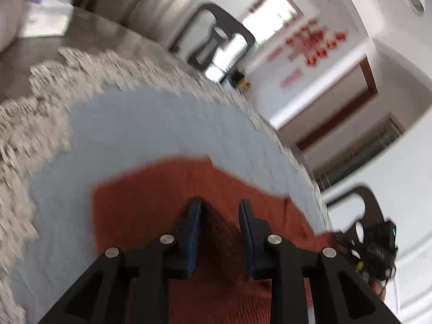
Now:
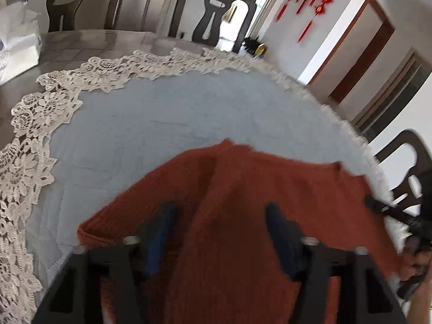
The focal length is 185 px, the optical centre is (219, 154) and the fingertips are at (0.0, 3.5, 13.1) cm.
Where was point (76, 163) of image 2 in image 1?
[89, 141]
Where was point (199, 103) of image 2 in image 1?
[189, 123]
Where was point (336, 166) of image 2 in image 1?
[286, 198]
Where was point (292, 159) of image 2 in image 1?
[251, 184]
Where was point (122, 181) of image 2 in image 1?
[127, 166]
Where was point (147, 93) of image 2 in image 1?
[151, 101]
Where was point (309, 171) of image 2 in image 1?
[264, 196]
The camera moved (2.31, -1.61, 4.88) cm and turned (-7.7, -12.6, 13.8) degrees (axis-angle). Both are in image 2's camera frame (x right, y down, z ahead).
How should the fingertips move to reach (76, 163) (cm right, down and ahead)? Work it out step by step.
Match in image 1: (89, 141)
Lens distortion: too large to triangulate
Depth by eye ≈ 11.3 cm
Right of the camera ≈ -11.3 cm
Down from the camera ≈ 0.7 cm
Offset = (right, down, depth) − fingertips = (-11.3, 0.7, 11.3) − (0.0, 3.5, 13.1) = (-11.3, -2.8, -1.8) cm
Is that point where the fingertips would close? no
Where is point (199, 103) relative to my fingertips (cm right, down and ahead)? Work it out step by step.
Match in image 1: (189, 123)
Lens distortion: small
Without the rotation = (189, 123) rotated by (7.7, 12.6, -13.8) degrees = (220, 101)
Parallax in x = 220 − 199 = 21 px
Pixels from centre = 220 − 219 = 1 px
Depth = (focal length × move right − pixels from centre × move ahead) / parallax = (185 × 2.31 − 1 × 4.88) / 21 = (427.35 − 4.88) / 21 = 422.47 / 21 = 20.1 cm
Right of the camera ≈ -2.2 cm
Down from the camera ≈ -5.7 cm
Offset = (right, down, depth) − fingertips = (-2.2, -5.7, 20.1) − (0.0, 3.5, 13.1) = (-2.2, -9.2, 7.0) cm
Is that point where the fingertips would close? no
